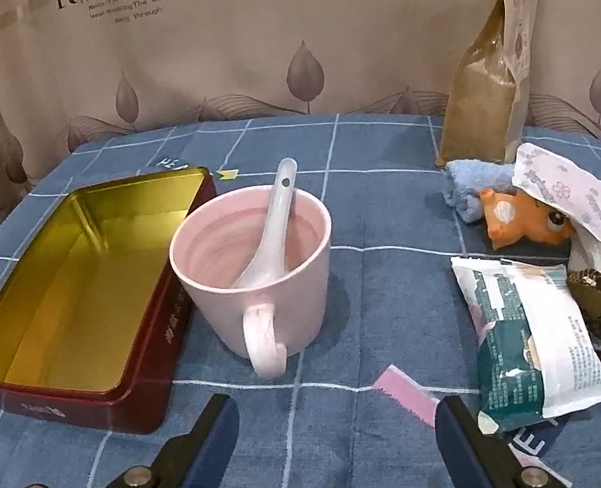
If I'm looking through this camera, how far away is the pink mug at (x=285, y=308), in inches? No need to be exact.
around 8 inches
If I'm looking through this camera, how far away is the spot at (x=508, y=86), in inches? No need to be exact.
around 12 inches
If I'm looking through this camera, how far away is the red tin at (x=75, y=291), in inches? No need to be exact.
around 12 inches
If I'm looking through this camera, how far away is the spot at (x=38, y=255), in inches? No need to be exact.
around 12 inches
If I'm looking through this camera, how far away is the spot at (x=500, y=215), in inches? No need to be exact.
around 11 inches
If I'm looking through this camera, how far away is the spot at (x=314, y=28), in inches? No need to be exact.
around 18 inches
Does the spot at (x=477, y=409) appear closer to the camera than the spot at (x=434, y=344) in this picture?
yes
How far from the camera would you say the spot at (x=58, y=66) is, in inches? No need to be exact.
around 20 inches
